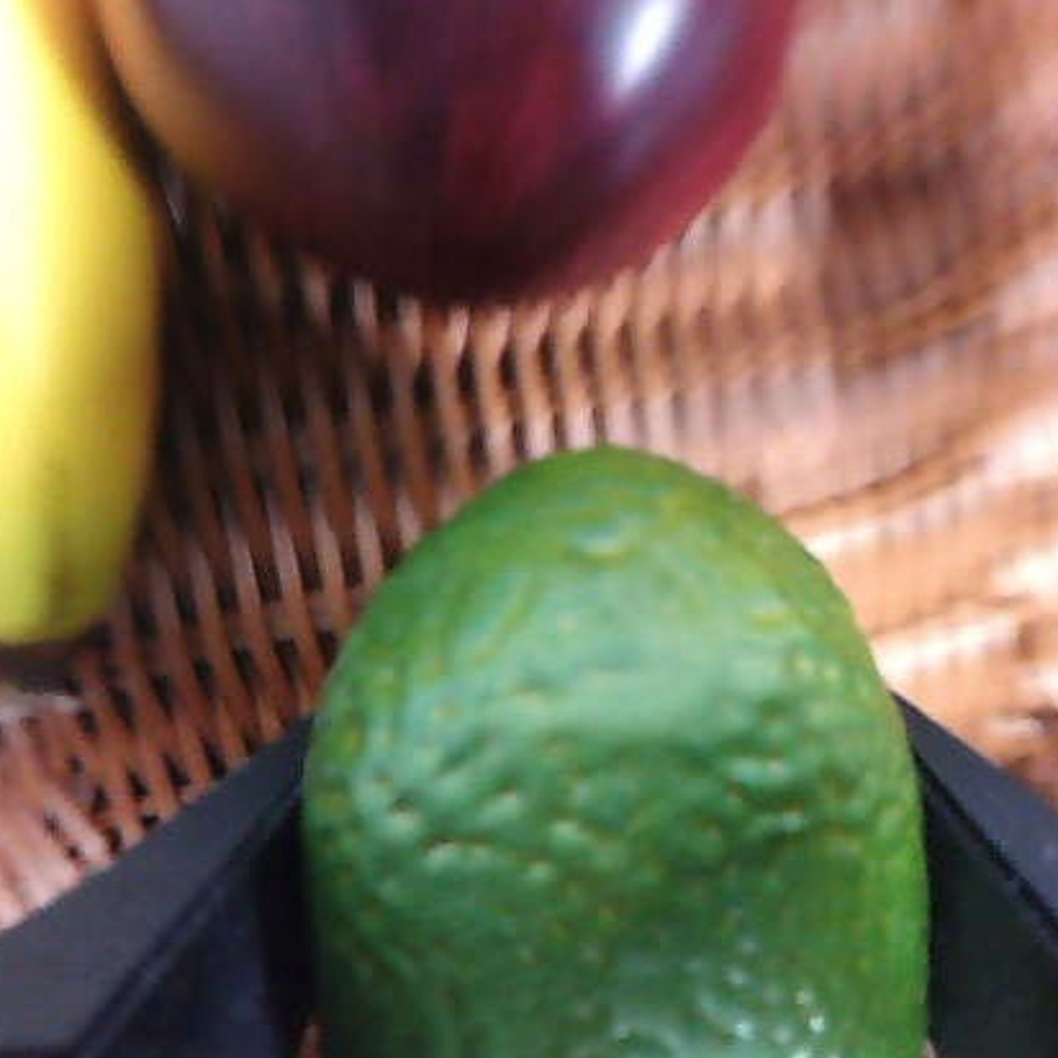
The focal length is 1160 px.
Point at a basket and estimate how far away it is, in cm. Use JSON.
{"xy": [1041, 314], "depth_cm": 15.2}
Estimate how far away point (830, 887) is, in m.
0.081
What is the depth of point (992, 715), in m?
0.172
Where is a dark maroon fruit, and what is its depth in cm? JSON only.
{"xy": [476, 62], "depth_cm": 9.4}
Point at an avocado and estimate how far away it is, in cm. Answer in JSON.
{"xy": [612, 789], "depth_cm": 7.9}
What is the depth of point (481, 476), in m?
0.160
